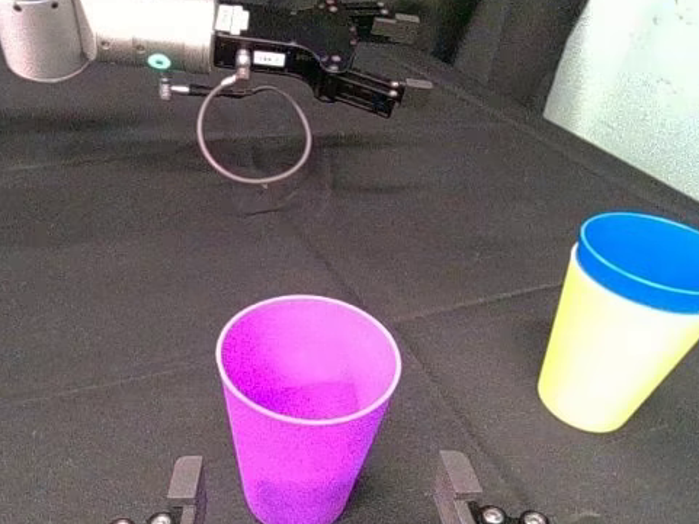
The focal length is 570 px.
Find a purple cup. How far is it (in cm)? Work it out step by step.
Location: (310, 367)
Opposite edges: (296, 296), (339, 514)
Size in pixels = sqrt((339 - 296)^2 + (514 - 296)^2) = 222 px
Real size ≈ 8.9 cm
Distance from the camera = focal length * real size / size in pixels = 570 * 8.9 / 222 = 22.9 cm
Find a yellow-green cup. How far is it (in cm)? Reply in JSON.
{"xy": [609, 318], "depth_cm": 24.1}
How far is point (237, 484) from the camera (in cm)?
24.9
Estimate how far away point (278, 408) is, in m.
0.253
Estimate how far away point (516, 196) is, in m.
0.480
